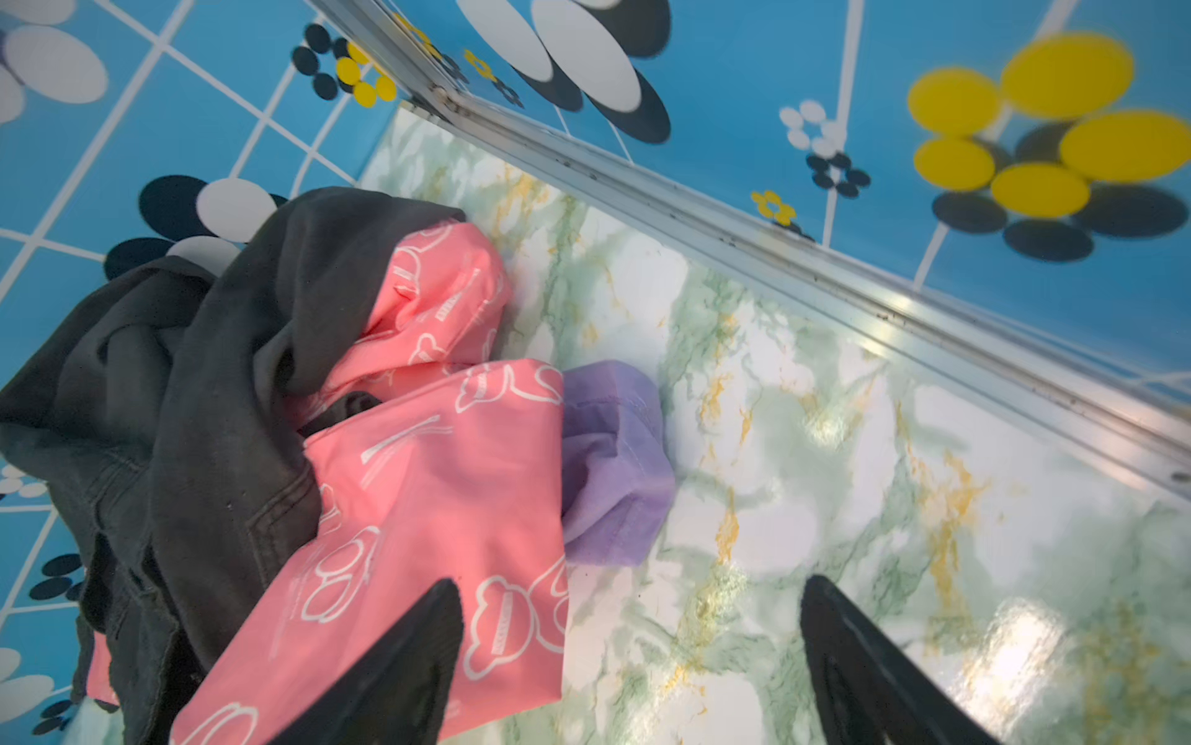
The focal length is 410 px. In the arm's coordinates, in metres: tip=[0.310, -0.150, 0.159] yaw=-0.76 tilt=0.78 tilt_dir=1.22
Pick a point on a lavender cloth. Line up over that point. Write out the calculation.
Lavender cloth: at (618, 474)
Going straight down, the gripper lands at: (722, 521)
Gap right in the picture ≈ -0.042 m
Gap up in the picture ≈ 0.024 m
Picture right, in the arm's axes = (cos(yaw), sin(yaw)) = (cos(-0.76), sin(-0.76)) = (0.725, -0.689)
Picture up, in the arm's axes = (-sin(yaw), cos(yaw)) = (0.689, 0.725)
Move = gap right × picture right + gap up × picture up = -0.042 × (0.725, -0.689) + 0.024 × (0.689, 0.725) = (-0.014, 0.046) m
Goal = tip + move = (0.310, -0.150) + (-0.014, 0.046) = (0.296, -0.104) m
Length of the move = √((-0.014)² + 0.046²) = 0.048 m
Already lined up (within 0.02 m)? 0.048 ≥ 0.02, so no
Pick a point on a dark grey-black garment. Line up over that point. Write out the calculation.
Dark grey-black garment: at (142, 415)
Going straight down, the gripper lands at: (722, 521)
Gap right in the picture ≈ -0.389 m
Gap up in the picture ≈ 0.064 m
Picture right, in the arm's axes = (cos(yaw), sin(yaw)) = (cos(-0.76), sin(-0.76)) = (0.725, -0.689)
Picture up, in the arm's axes = (-sin(yaw), cos(yaw)) = (0.689, 0.725)
Move = gap right × picture right + gap up × picture up = -0.389 × (0.725, -0.689) + 0.064 × (0.689, 0.725) = (-0.238, 0.314) m
Goal = tip + move = (0.310, -0.150) + (-0.238, 0.314) = (0.072, 0.164) m
Length of the move = √((-0.238)² + 0.314²) = 0.394 m
Already lined up (within 0.02 m)? 0.394 ≥ 0.02, so no
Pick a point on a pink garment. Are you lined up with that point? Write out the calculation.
Pink garment: at (440, 469)
Going straight down, the gripper lands at: (722, 521)
Gap right in the picture ≈ -0.100 m
Gap up in the picture ≈ 0.027 m
Picture right, in the arm's axes = (cos(yaw), sin(yaw)) = (cos(-0.76), sin(-0.76)) = (0.725, -0.689)
Picture up, in the arm's axes = (-sin(yaw), cos(yaw)) = (0.689, 0.725)
Move = gap right × picture right + gap up × picture up = -0.100 × (0.725, -0.689) + 0.027 × (0.689, 0.725) = (-0.054, 0.088) m
Goal = tip + move = (0.310, -0.150) + (-0.054, 0.088) = (0.256, -0.062) m
Length of the move = √((-0.054)² + 0.088²) = 0.103 m
Lined up (within 0.02 m)? 0.103 ≥ 0.02, so no
